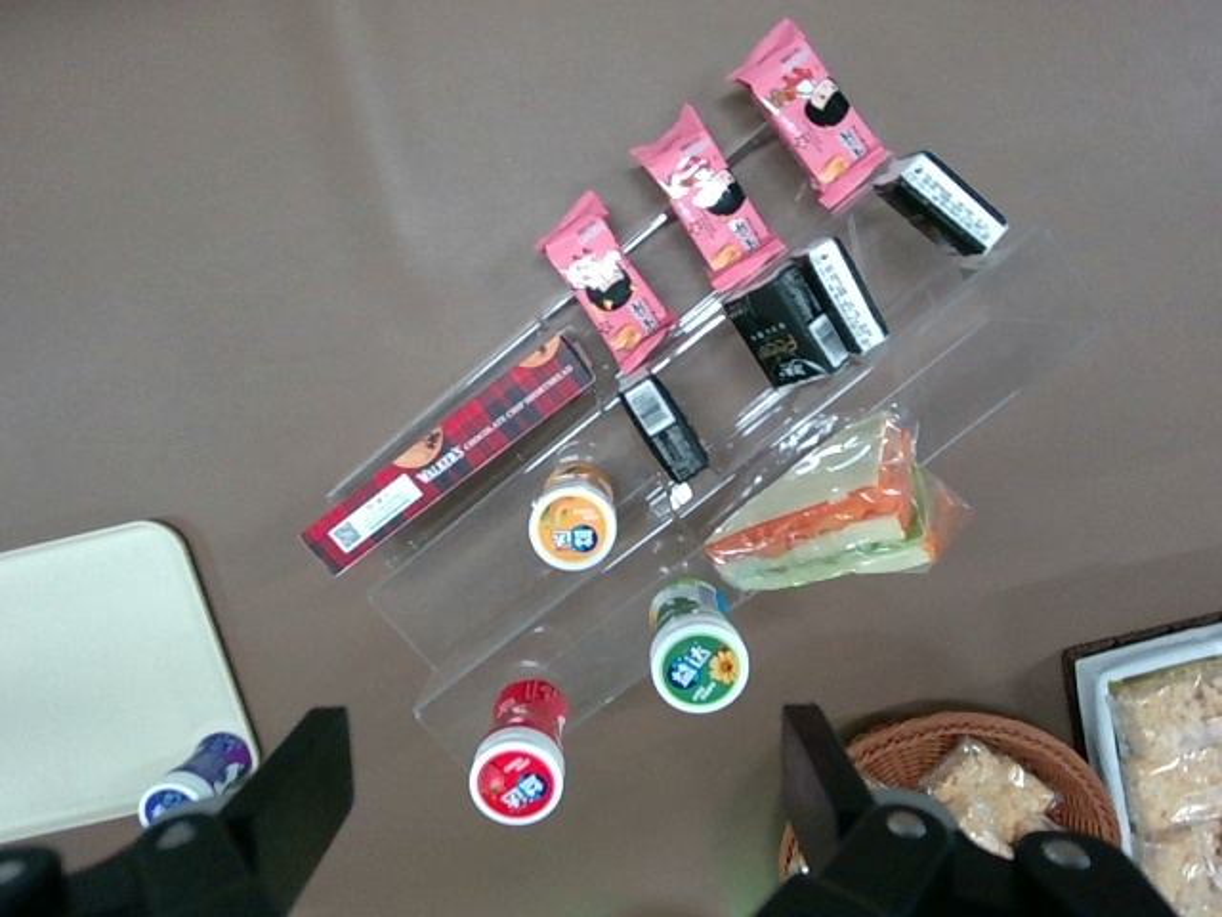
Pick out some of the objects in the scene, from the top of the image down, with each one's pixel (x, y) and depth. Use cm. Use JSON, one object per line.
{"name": "pink snack packet", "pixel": [783, 73], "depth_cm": 50.7}
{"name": "small black box", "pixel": [934, 199], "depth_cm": 45.0}
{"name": "pink snack packet", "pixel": [737, 247], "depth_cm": 53.0}
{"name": "small black box", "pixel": [827, 266], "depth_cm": 45.6}
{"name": "pink snack packet", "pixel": [629, 316], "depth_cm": 53.9}
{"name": "small black box", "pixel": [781, 319], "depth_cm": 46.8}
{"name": "red plaid box", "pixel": [556, 373], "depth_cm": 50.3}
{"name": "small black box", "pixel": [646, 402], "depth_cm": 47.2}
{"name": "wrapped sandwich", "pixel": [860, 501], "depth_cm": 38.5}
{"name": "clear plastic display rack", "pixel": [464, 585], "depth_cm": 63.5}
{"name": "white plastic bottle", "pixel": [697, 660], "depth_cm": 41.0}
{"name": "white tray", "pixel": [113, 667], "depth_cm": 66.4}
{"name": "white tray", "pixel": [1095, 673], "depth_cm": 61.7}
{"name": "wrapped rice snack", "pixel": [1165, 713], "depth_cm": 59.0}
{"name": "brown wicker basket", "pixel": [900, 753], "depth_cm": 65.2}
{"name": "wrapped rice snack", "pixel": [1186, 788], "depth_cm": 60.5}
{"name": "wrapped rice snack", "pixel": [993, 799], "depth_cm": 63.2}

